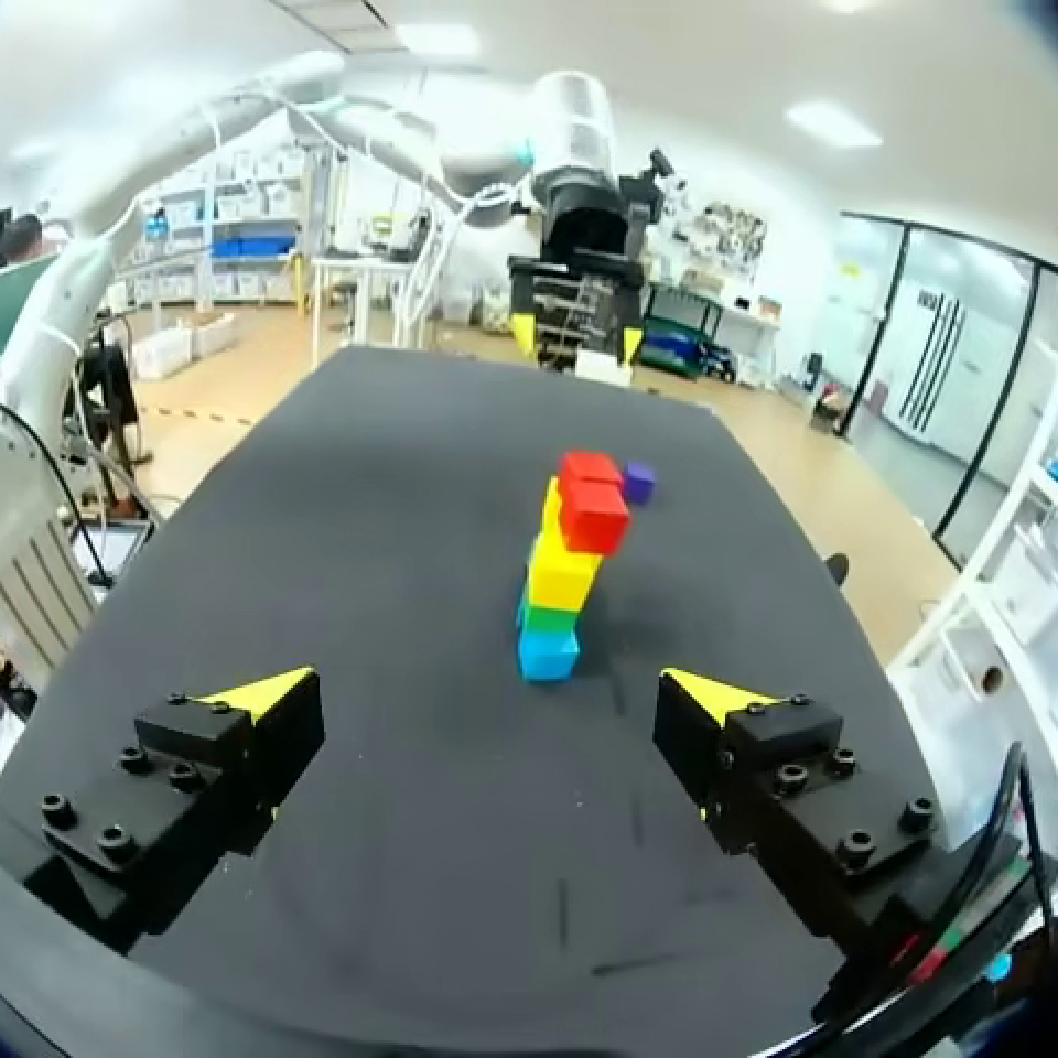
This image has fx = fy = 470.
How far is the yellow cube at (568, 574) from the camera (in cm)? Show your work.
Actual size ≈ 3.6 cm
Edge pixels: (531, 560), (591, 583)
Size in pixels = √((591 - 531)² + (583 - 560)²) = 64 px
Distance = focal length × actual size / size in pixels = 470 × 3.6 / 64 = 26.4 cm
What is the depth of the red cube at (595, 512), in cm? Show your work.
Actual size ≈ 4.0 cm
Edge pixels: (595, 481), (595, 552)
Size in pixels = 552 - 481 = 71 px
Distance = focal length × actual size / size in pixels = 470 × 4.0 / 71 = 26.5 cm
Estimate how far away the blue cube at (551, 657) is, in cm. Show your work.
Actual size ≈ 3.5 cm
Edge pixels: (519, 657), (576, 657)
Size in pixels = 576 - 519 = 57 px
Distance = focal length × actual size / size in pixels = 470 × 3.5 / 57 = 28.9 cm
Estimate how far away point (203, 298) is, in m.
3.152
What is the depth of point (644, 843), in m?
0.201
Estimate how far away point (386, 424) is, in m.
0.533
